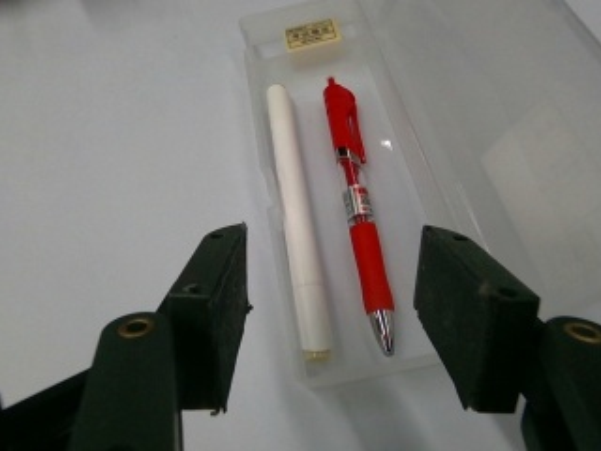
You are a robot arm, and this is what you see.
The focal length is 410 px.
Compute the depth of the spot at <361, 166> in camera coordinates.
193 mm
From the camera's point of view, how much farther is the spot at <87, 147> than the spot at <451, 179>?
45 mm
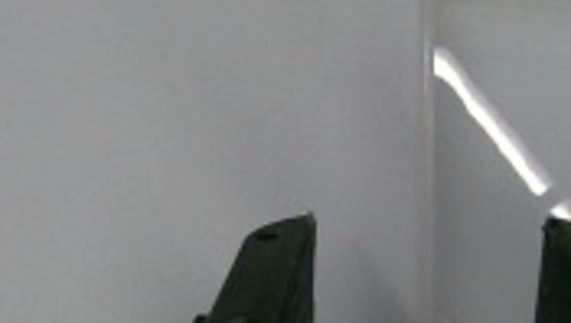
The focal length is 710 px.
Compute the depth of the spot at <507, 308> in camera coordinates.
126 mm
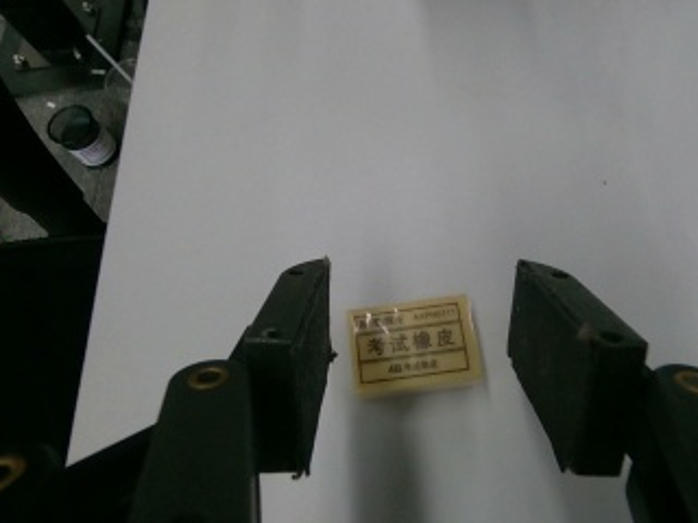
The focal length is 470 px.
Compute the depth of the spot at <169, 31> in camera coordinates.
193 mm
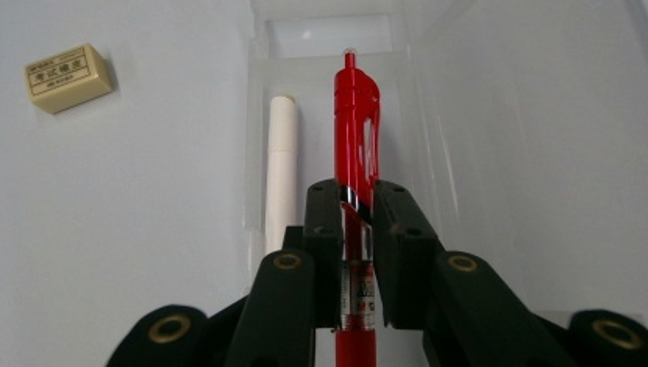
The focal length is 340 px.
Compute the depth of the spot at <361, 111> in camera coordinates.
96 mm
